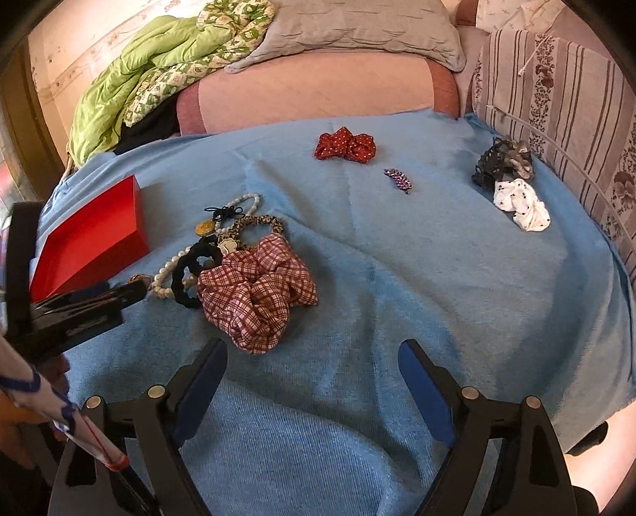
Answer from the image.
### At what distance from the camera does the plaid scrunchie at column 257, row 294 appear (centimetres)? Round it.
15 cm

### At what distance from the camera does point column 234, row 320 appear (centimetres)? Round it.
14 cm

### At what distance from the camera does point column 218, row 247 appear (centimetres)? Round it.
20 cm

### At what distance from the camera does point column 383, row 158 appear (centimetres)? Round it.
35 cm

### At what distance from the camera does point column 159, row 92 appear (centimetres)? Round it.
47 cm

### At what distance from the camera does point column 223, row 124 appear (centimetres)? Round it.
56 cm

